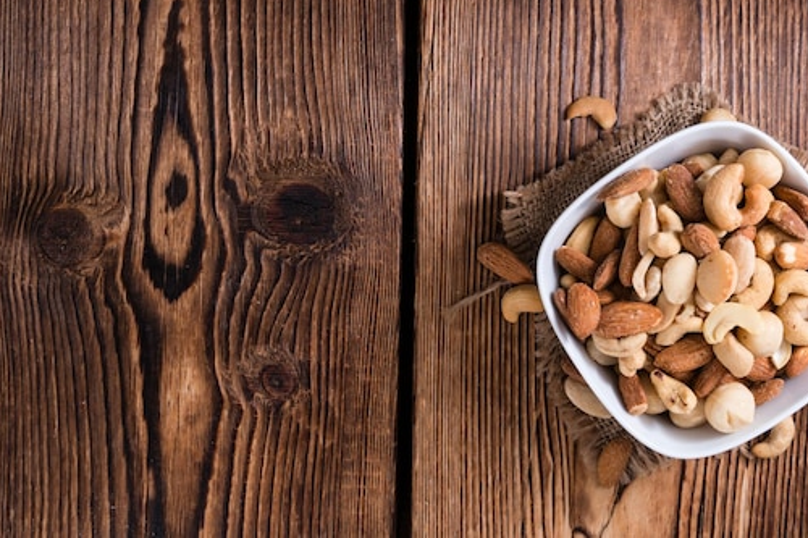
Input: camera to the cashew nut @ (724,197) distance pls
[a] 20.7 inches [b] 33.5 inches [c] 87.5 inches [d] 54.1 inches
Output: a
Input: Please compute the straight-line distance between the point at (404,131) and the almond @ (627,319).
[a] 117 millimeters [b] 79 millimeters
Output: a
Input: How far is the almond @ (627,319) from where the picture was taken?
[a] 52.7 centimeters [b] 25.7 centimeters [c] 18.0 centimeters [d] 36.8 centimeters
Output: a
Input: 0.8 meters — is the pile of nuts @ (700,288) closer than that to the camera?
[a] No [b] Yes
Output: b
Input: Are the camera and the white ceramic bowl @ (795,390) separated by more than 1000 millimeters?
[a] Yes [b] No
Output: b
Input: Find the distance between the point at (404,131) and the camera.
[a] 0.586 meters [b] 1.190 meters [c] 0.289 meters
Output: a
